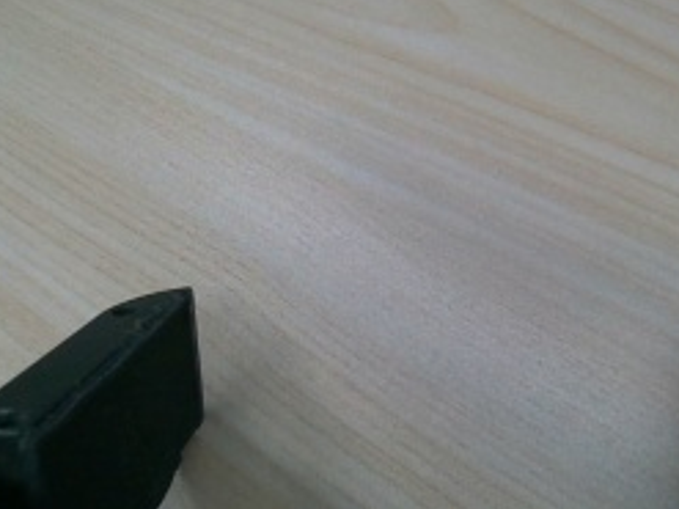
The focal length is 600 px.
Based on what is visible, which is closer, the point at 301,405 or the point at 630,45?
the point at 301,405

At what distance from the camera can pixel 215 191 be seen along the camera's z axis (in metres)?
0.125

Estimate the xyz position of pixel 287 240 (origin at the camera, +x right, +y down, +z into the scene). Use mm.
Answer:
(-10, -3, 117)

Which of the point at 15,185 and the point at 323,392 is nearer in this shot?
the point at 323,392

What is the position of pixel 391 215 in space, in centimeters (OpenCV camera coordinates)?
(1.1, -0.8, 11.8)

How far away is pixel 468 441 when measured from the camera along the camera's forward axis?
95 mm

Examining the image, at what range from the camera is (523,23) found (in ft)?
0.458

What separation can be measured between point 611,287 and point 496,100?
0.049 meters

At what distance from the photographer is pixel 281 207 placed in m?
0.121

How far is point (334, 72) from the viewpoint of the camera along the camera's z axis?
0.137 meters

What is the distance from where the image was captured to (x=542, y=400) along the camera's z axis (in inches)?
3.82

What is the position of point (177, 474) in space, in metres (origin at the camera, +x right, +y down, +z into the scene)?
(-0.026, 0.036, 0.099)

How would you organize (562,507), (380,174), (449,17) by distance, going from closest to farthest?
(562,507), (380,174), (449,17)

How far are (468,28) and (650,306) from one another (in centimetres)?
7.8

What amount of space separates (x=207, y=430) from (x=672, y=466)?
76mm

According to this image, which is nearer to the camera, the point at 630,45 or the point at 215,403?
the point at 215,403

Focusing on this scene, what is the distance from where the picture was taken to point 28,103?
14.2cm

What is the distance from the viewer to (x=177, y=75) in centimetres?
14.2

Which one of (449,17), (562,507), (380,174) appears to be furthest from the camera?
(449,17)

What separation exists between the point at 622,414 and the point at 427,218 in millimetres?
50

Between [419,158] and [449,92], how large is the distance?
0.064ft

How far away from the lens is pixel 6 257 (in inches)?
4.82

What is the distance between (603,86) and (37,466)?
125 mm
